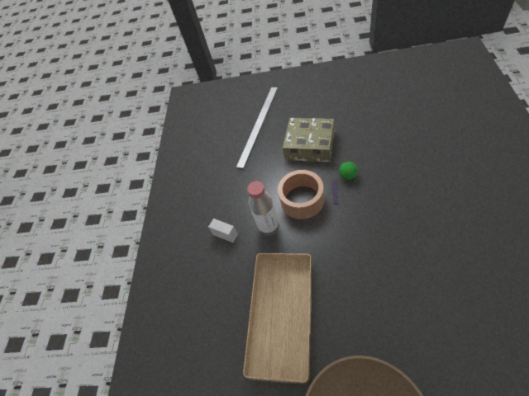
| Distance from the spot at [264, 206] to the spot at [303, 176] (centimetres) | 15.3 |
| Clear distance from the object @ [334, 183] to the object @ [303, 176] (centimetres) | 1.9 |
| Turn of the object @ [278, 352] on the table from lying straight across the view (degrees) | 85 |
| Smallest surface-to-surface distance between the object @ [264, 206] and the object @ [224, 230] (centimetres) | 4.6 |
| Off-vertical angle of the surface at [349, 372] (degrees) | 40 |
